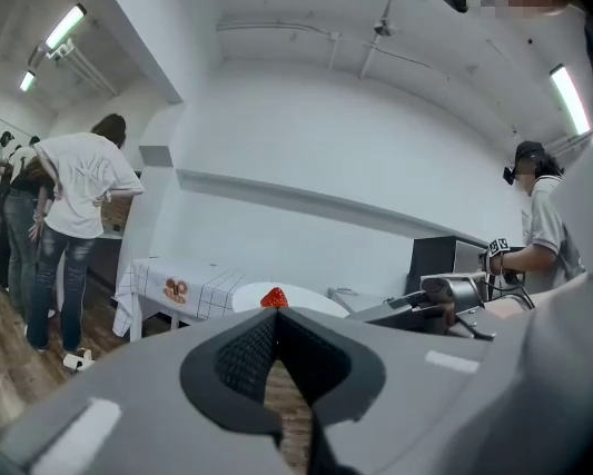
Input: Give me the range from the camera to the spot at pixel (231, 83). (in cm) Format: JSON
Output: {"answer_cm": 127.5}
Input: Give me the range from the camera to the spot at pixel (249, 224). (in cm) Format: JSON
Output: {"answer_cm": 134.8}
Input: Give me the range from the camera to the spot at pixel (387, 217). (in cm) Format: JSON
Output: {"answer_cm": 141.5}
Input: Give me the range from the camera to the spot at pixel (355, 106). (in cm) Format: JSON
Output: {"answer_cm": 133.2}
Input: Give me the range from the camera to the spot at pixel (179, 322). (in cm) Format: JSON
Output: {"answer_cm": 120.4}
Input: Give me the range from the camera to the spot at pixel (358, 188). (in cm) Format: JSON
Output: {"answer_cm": 126.8}
